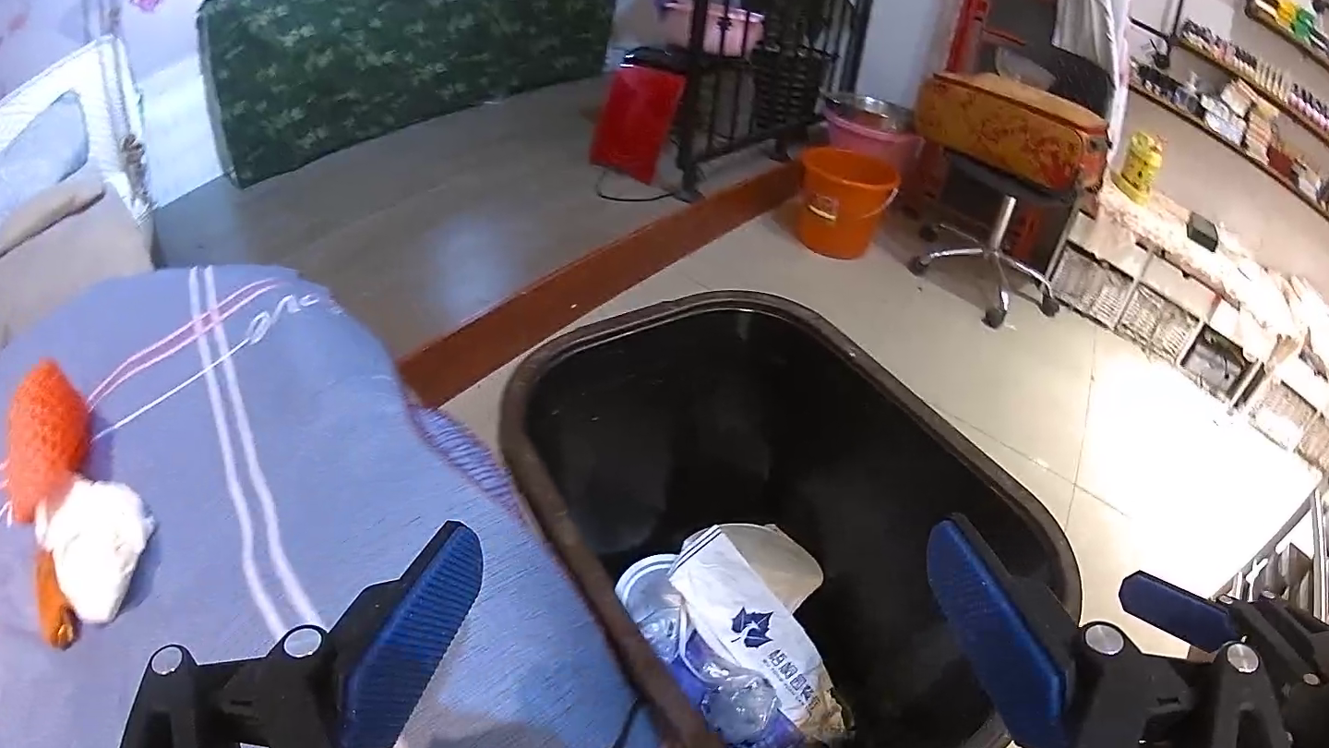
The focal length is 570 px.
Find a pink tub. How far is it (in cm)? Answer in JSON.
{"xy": [875, 127], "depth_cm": 167.5}
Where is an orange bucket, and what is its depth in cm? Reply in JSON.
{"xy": [843, 201], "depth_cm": 149.2}
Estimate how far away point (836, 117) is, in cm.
170.7
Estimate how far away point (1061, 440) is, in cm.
113.2
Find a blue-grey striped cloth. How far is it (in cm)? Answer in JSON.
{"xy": [270, 446], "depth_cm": 18.8}
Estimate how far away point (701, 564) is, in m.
0.420
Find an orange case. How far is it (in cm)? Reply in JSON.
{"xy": [1009, 132], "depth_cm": 118.0}
